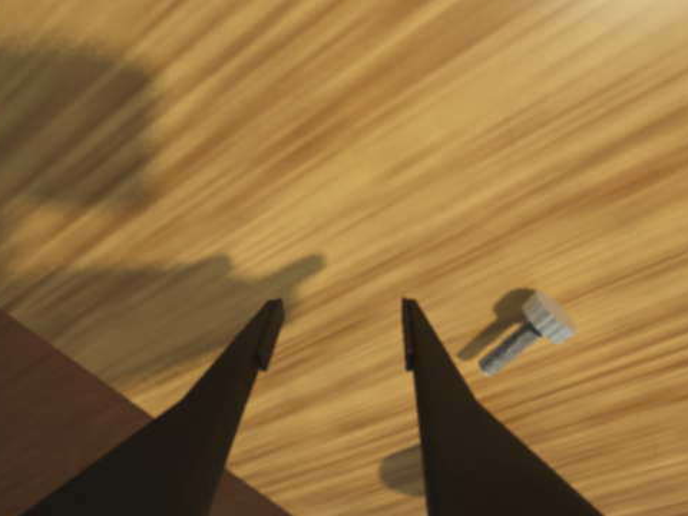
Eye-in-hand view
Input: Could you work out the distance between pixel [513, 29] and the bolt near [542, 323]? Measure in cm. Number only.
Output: 9.6
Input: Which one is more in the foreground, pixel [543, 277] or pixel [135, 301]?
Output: pixel [543, 277]
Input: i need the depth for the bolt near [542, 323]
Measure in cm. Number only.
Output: 12.7
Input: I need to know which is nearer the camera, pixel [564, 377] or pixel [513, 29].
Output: pixel [513, 29]
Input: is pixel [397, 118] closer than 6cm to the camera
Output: No.
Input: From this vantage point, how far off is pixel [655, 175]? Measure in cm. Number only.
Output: 11.0
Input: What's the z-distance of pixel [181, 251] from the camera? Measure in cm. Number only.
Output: 14.4
